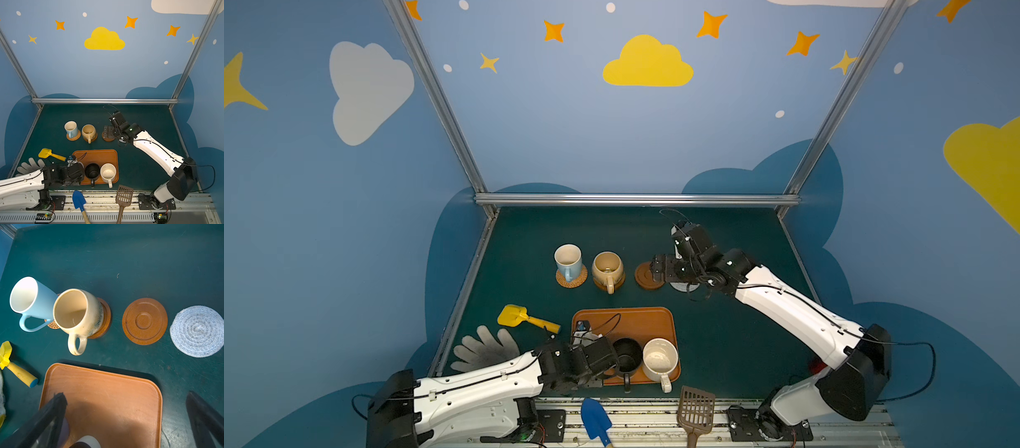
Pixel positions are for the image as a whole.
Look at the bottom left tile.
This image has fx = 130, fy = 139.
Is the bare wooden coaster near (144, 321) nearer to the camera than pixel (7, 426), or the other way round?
the bare wooden coaster near (144, 321)

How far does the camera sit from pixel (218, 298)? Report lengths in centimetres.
25.5 cm

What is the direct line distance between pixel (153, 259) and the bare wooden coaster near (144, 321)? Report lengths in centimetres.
16.5 cm

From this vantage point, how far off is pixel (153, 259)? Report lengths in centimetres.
32.0 cm

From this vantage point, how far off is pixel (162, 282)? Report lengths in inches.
11.9 in

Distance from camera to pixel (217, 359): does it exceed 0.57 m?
no

